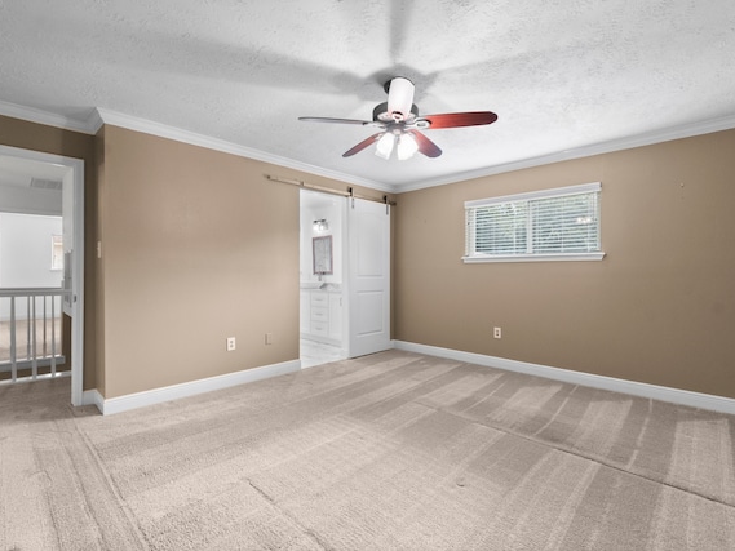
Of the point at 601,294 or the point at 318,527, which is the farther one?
the point at 601,294

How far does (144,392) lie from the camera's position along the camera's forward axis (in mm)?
3075

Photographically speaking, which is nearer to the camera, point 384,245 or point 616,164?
point 616,164

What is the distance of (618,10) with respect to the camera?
1686 millimetres

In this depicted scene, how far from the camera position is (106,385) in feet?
9.51

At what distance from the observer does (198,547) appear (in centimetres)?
150

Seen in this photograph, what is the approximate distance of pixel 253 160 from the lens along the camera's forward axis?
3796 millimetres

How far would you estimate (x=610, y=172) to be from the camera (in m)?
3.48

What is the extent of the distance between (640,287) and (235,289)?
3.84 metres

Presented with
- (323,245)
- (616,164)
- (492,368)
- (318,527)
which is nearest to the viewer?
(318,527)

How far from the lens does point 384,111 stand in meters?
2.32

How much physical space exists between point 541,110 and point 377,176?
231 centimetres

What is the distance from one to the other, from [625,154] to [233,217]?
381cm

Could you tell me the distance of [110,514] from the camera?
5.62 feet

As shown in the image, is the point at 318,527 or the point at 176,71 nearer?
the point at 318,527

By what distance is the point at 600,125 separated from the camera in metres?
3.04

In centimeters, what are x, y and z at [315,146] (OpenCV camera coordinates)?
(-51, -128, 362)

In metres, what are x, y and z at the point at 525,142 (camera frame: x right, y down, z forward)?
(1.50, -1.26, 3.44)

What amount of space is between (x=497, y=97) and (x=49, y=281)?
9735mm

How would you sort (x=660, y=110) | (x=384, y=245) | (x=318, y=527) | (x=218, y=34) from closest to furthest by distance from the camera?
(x=318, y=527) < (x=218, y=34) < (x=660, y=110) < (x=384, y=245)

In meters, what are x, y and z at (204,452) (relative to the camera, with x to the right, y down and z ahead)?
(-1.01, 1.10, 2.29)

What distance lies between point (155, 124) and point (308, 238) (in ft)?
11.8

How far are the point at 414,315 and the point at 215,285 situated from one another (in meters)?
2.71
